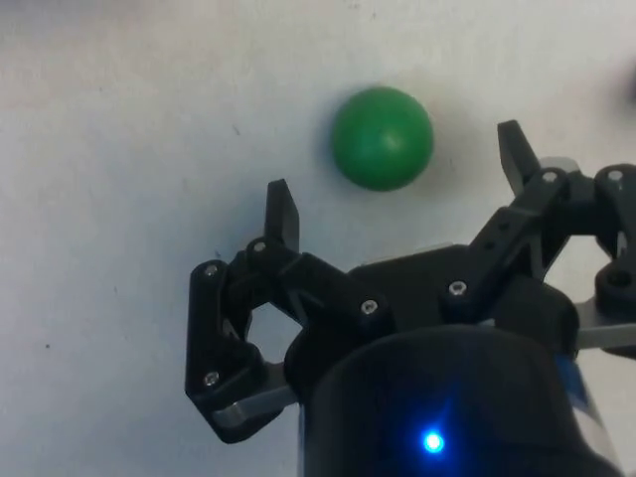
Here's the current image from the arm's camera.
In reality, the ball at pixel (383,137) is four centimetres wide.
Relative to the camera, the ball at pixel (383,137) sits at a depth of twenty-four centimetres.
